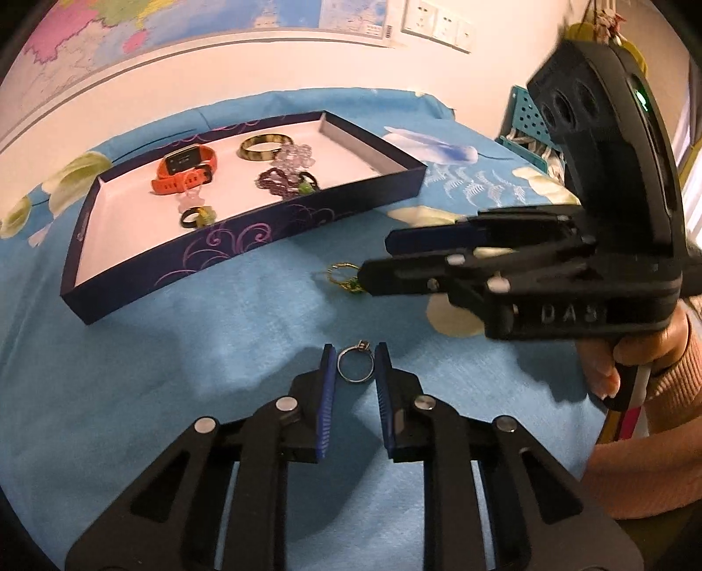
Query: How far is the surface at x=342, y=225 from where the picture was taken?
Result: The surface at x=342, y=225 sits about 196 mm away.
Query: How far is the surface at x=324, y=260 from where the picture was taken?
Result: I'd say 173 mm.
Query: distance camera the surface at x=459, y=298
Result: The depth is 95 mm.
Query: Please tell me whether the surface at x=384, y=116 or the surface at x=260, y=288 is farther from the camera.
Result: It's the surface at x=384, y=116.
